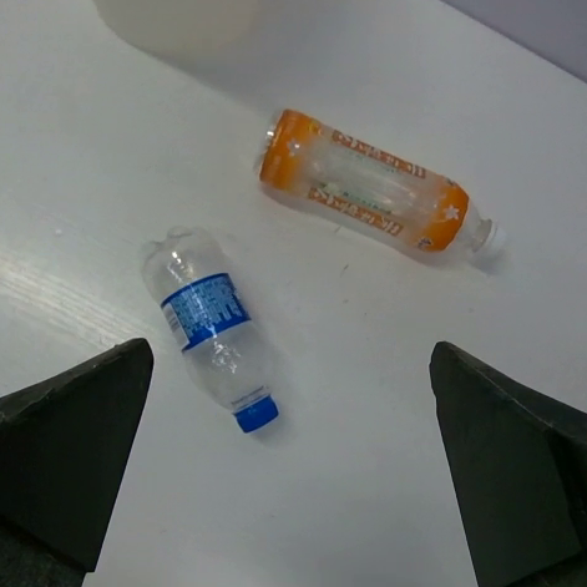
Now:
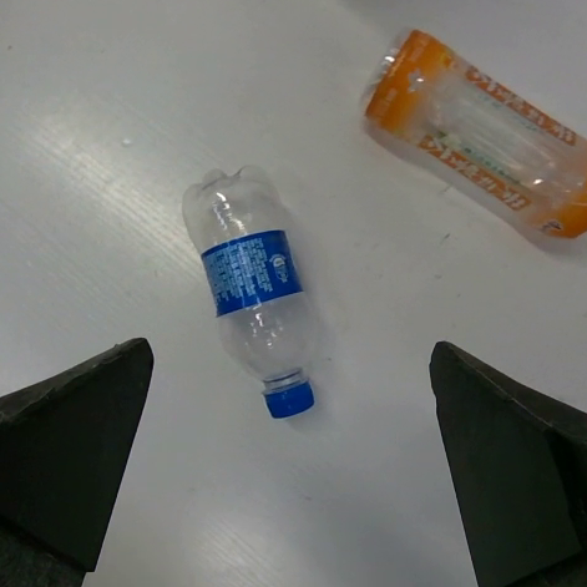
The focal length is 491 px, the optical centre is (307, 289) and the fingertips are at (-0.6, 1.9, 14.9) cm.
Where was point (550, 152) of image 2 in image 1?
[408, 186]
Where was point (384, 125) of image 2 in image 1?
[277, 185]
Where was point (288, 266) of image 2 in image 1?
[236, 299]
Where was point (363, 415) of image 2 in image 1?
[321, 421]
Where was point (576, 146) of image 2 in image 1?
[426, 178]
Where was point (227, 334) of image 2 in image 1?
[193, 367]
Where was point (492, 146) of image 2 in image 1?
[364, 188]
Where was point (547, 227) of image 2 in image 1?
[421, 244]
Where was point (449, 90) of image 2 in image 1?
[320, 150]
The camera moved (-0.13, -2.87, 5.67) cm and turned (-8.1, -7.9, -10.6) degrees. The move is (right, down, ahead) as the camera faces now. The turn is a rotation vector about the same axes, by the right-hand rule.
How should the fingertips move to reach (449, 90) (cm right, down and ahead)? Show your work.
Same point in image 1: (320, 150)
Lens distortion: small
Without the rotation = (320, 150) rotated by (8.1, 7.9, 10.6) degrees = (425, 80)
Parallax in x = 425 - 449 = -24 px
Pixels from centre = 425 - 307 = 118 px
Depth = (focal length × move right - pixels from centre × move ahead) / parallax = (491 × (-0.13) - 118 × 5.67) / (-24) = (-63.83 - 669.06) / (-24) = -732.89 / (-24) = 30.5 cm
Right of the camera ≈ 8.9 cm
Down from the camera ≈ -12.5 cm
Offset = (right, down, depth) - fingertips = (8.9, -12.5, 30.5) - (-0.6, 1.9, 14.9) = (9.5, -14.4, 15.6) cm
Between the fingers? no
